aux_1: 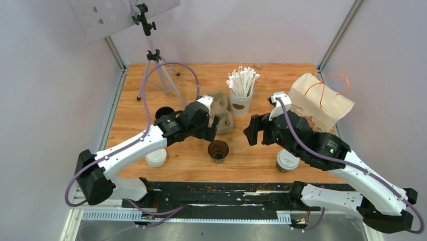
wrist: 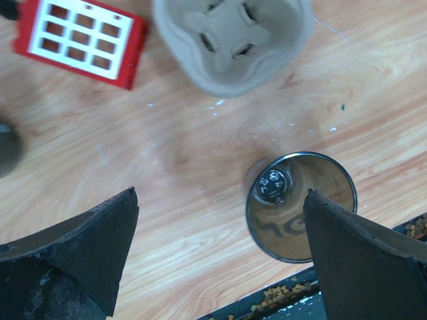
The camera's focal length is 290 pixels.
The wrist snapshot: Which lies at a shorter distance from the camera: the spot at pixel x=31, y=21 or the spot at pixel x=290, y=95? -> the spot at pixel x=31, y=21
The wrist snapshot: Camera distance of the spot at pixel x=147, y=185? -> 30.2 centimetres
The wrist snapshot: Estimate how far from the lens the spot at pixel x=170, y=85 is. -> 29.1 centimetres
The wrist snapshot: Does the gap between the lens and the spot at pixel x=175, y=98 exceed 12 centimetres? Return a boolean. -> true
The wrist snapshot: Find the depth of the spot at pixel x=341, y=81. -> 30.2 centimetres
